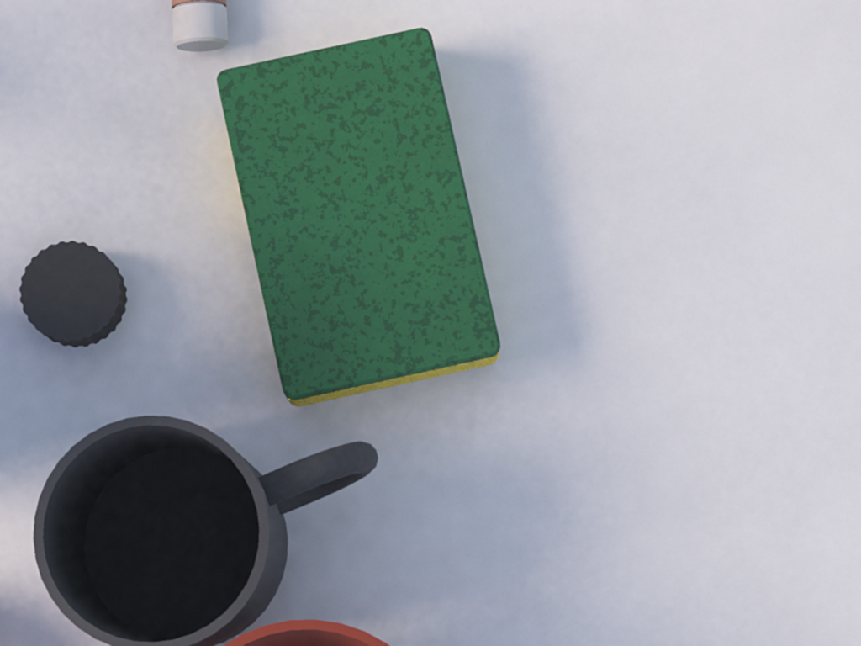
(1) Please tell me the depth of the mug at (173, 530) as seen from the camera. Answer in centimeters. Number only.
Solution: 91.1
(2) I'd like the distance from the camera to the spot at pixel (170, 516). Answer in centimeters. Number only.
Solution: 91.1
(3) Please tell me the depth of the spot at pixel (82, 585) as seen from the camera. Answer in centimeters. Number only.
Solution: 88.0
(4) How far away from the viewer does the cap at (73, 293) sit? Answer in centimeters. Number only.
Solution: 90.5
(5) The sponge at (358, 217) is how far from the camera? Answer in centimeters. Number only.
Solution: 89.4
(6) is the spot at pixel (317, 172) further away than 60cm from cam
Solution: yes
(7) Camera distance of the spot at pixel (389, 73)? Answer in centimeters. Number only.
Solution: 89.9
